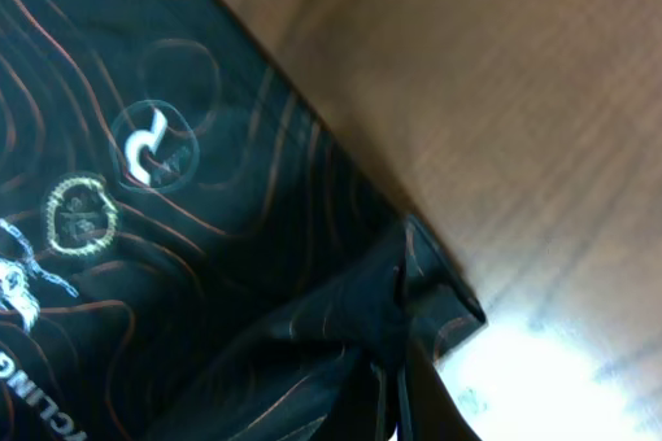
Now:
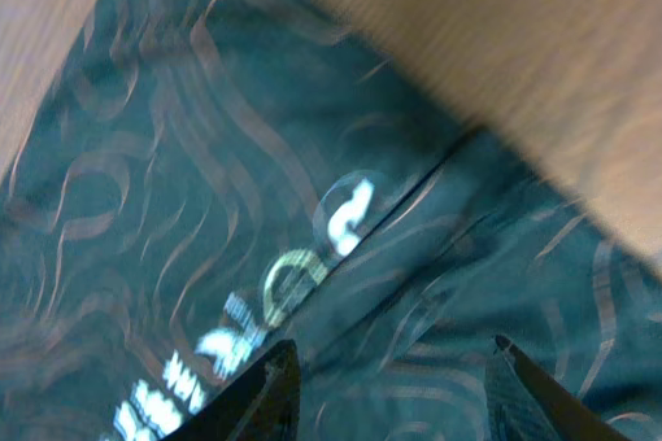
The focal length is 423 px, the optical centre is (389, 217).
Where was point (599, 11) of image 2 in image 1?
[571, 159]
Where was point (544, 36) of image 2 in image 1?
[521, 175]
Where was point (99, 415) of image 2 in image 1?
out of view
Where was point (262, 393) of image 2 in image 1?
on the gripper
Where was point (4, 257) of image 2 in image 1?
out of view
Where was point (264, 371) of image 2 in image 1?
on the gripper
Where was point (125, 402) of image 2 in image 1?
out of view
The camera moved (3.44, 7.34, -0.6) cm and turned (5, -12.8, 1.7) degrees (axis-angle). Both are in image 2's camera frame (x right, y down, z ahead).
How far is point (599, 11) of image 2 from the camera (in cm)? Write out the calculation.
Match in image 1: (571, 159)
Lens distortion: small
Corrected for the turn = (571, 159) rotated by (-5, 12.8, -1.7) degrees = (693, 184)
Shift in y = 184 − 11 = 173 px
Pixels from centre = 184 − 217 = -33 px
Depth = (focal length × move down − pixels from centre × move ahead) / shift = (423 × 7.34 − (-33) × (-0.6)) / 173 = (3104.82 − 19.8) / 173 = 3085.02 / 173 = 17.8 cm
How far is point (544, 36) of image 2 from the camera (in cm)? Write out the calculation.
Match in image 1: (521, 175)
Lens distortion: small
Corrected for the turn = (521, 175) rotated by (-5, 12.8, -1.7) degrees = (632, 204)
Shift in y = 204 − 36 = 168 px
Pixels from centre = 204 − 217 = -13 px
Depth = (focal length × move down − pixels from centre × move ahead) / shift = (423 × 7.34 − (-13) × (-0.6)) / 168 = (3104.82 − 7.8) / 168 = 3097.02 / 168 = 18.4 cm
